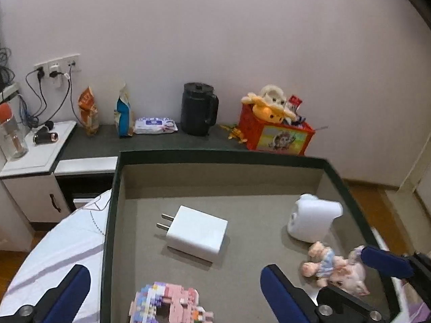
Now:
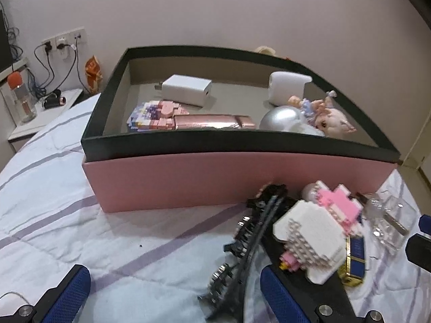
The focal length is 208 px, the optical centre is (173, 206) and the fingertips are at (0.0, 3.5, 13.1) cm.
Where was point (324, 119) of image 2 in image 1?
[341, 279]
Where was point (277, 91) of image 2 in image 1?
[301, 228]
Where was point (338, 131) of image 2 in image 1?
[351, 293]
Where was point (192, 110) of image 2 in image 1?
[203, 278]
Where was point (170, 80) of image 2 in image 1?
[175, 223]
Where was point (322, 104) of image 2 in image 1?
[345, 265]
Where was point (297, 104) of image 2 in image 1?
[319, 256]
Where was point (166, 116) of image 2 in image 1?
out of view
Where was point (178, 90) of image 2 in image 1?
[186, 243]
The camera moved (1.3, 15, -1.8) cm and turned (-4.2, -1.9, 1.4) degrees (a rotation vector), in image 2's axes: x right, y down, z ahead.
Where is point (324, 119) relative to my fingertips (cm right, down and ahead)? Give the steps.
In image 1: (341, 279)
Lens distortion: too large to triangulate
Estimated depth ≈ 16.3 cm
Right of the camera ≈ 16.0 cm
Down from the camera ≈ -9.3 cm
Offset = (right, down, depth) − fingertips = (16.0, -9.3, 16.3) − (0.0, 3.5, 13.1) = (16.0, -12.8, 3.2) cm
Would closing now pinch that exact spot? no
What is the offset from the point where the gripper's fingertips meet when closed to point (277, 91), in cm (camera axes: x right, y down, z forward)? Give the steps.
In image 1: (301, 228)
Lens distortion: too large to triangulate
Estimated depth ≈ 20.9 cm
Right of the camera ≈ 13.1 cm
Down from the camera ≈ -14.5 cm
Offset = (right, down, depth) − fingertips = (13.1, -14.5, 20.9) − (0.0, 3.5, 13.1) = (13.1, -18.0, 7.8) cm
Would closing now pinch that exact spot? no
